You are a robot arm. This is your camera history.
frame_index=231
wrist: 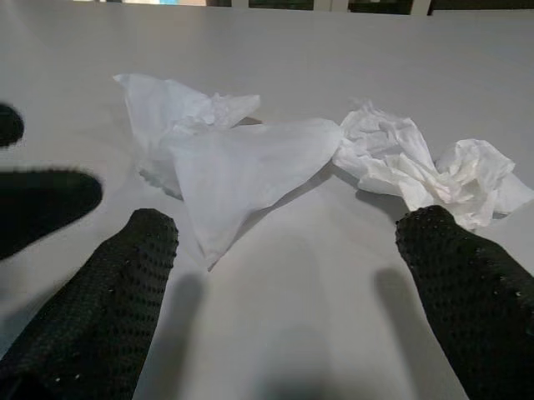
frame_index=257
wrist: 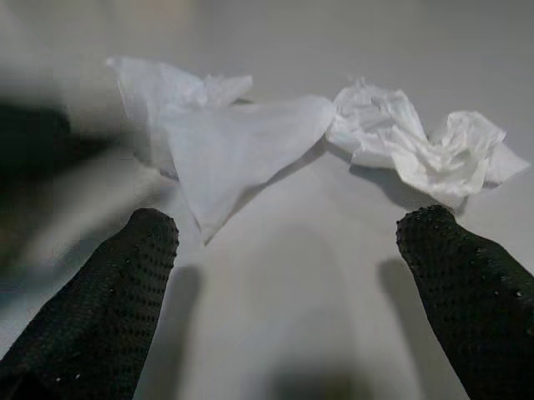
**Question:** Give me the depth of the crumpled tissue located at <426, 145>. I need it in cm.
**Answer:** around 14.2 centimeters

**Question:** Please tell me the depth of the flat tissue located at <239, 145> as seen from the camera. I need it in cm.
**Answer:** around 15.7 centimeters

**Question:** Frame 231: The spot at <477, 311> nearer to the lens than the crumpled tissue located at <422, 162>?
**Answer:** yep

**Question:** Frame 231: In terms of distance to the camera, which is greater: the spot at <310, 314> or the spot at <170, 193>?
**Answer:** the spot at <170, 193>

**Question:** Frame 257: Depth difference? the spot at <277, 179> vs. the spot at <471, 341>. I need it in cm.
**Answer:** around 7.9 centimeters

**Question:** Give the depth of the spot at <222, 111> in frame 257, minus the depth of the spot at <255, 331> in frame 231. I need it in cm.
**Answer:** 5.2 centimeters

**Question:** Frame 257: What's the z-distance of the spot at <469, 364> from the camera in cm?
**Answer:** around 7.1 centimeters

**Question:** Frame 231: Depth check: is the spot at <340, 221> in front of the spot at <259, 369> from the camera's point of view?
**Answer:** nope

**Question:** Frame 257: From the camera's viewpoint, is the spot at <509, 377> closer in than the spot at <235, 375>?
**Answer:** yep

